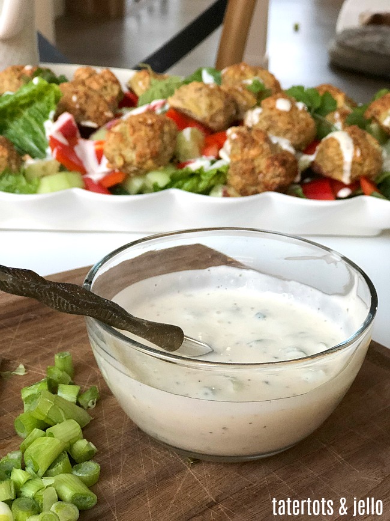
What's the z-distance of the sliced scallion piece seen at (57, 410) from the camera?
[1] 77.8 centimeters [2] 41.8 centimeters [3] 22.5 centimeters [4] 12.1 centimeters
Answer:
[2] 41.8 centimeters
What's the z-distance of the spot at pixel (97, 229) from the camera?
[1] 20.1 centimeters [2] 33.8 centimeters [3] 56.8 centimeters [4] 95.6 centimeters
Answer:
[3] 56.8 centimeters
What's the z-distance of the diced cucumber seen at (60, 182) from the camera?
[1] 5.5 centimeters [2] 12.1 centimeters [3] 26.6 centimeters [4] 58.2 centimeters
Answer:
[4] 58.2 centimeters
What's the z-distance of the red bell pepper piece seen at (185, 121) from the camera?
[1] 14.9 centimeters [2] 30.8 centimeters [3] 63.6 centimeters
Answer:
[3] 63.6 centimeters
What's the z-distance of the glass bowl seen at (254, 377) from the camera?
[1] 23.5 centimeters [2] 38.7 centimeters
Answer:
[2] 38.7 centimeters
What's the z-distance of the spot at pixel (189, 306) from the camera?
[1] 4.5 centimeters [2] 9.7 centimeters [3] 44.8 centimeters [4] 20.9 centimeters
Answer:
[3] 44.8 centimeters
